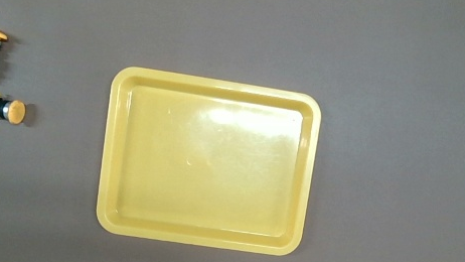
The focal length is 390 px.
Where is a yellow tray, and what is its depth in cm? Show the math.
Pixel: (208, 159)
Opposite edges: (104, 147), (311, 176)
Apparent size = √((311 − 104)² + (176 − 147)²) = 209 px
True size ≈ 33.1 cm
Distance = focal length × true size ÷ apparent size = 390 × 33.1 ÷ 209 = 61.8 cm
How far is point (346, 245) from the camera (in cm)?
66.5
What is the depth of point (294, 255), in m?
0.662
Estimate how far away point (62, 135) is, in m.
0.630
